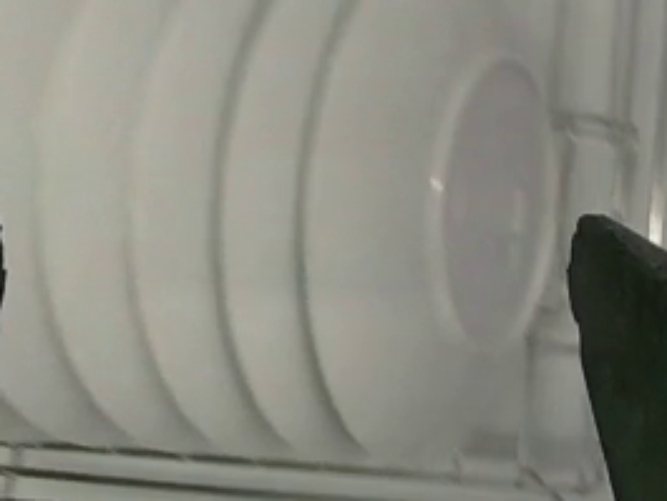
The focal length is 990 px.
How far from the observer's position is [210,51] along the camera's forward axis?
0.938 ft

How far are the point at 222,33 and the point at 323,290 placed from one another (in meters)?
0.085

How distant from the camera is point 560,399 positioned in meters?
0.483

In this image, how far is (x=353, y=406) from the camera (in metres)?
0.341

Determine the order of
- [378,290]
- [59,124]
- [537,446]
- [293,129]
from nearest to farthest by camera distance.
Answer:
[59,124], [293,129], [378,290], [537,446]

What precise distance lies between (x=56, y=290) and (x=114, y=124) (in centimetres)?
4.9

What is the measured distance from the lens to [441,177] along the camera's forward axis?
348mm

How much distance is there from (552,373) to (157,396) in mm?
233

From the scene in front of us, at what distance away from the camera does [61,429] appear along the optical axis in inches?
12.46

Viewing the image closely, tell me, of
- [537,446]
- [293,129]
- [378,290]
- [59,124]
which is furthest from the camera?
[537,446]

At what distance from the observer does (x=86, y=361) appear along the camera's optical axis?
0.962 feet

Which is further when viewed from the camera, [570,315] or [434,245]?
[570,315]

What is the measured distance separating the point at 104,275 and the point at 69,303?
1.2 centimetres

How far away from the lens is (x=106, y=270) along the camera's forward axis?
0.925 feet

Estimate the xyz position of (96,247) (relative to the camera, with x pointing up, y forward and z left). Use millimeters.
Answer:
(1, 279, 66)

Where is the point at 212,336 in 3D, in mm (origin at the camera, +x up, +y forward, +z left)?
(-25, 302, 36)

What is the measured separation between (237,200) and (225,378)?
5.9 cm

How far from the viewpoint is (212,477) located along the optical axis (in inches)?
17.42

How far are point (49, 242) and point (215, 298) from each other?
5.2 cm

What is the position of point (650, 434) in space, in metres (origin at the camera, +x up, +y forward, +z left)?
(-0.021, 0.117, -0.036)

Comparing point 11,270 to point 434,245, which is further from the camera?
point 434,245

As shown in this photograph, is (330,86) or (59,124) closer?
(59,124)

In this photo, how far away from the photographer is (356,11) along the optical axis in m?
0.317
